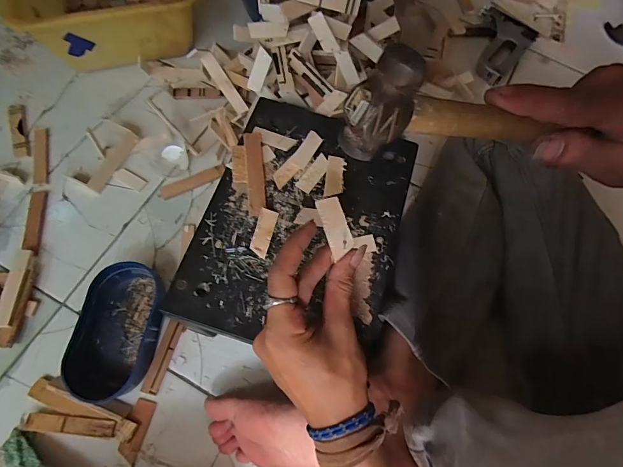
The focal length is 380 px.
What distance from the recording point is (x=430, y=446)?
29.9 cm

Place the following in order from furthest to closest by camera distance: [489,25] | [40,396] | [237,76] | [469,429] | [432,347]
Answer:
[489,25] → [237,76] → [40,396] → [432,347] → [469,429]

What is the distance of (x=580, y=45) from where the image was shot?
73.6 cm

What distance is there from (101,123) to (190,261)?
0.342 m

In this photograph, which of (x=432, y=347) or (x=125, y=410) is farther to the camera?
(x=125, y=410)

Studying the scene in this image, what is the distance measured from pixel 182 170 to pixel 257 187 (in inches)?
8.26

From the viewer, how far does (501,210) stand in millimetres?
474

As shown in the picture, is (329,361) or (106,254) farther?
(106,254)

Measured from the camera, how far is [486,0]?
0.759 m

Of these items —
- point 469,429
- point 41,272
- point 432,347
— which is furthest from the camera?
point 41,272

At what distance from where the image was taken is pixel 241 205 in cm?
40.4

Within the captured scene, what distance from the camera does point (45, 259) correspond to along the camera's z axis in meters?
0.495

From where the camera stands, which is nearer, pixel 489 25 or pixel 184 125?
pixel 184 125

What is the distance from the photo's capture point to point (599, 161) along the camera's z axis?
0.739ft

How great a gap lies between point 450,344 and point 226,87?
465 millimetres

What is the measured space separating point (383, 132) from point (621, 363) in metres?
0.402

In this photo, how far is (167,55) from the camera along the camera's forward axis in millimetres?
622

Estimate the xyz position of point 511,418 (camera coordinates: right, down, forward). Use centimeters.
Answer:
(10.3, 9.6, 19.5)

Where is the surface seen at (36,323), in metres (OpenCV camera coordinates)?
(-0.341, 0.112, 0.467)

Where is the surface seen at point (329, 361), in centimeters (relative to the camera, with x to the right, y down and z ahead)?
(1.2, 8.8, 26.1)

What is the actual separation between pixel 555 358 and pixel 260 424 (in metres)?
0.329

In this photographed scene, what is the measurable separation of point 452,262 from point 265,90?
31.7cm

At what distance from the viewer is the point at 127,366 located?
1.486 ft
